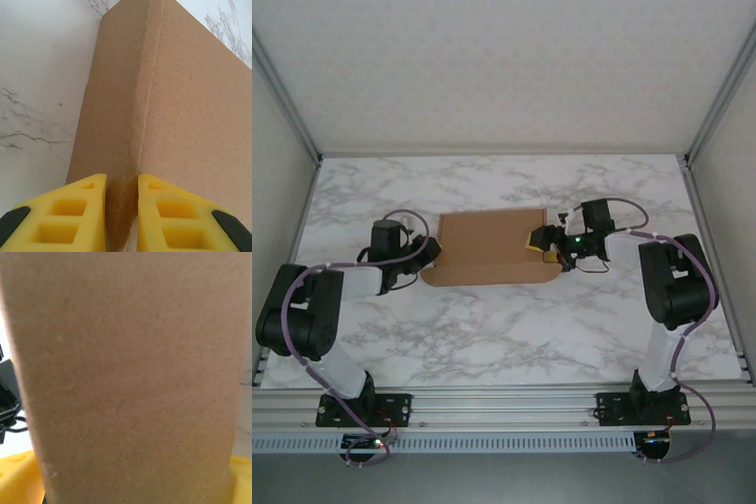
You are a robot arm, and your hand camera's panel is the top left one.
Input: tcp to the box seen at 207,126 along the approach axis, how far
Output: 4.6 centimeters
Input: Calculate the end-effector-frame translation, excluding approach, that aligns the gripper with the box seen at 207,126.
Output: right: 5.4 centimeters, then up: 0.4 centimeters
